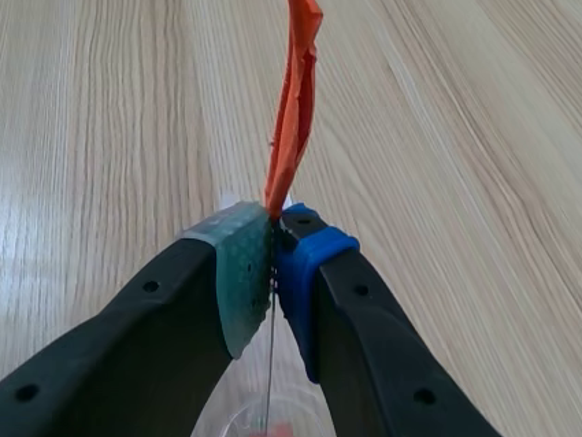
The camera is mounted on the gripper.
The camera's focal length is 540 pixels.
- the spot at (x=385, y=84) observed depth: 15 inches
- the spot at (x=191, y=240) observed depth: 4 inches
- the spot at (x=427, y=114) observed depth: 14 inches
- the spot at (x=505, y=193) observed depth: 13 inches
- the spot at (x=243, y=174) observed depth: 13 inches
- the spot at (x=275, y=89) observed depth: 15 inches
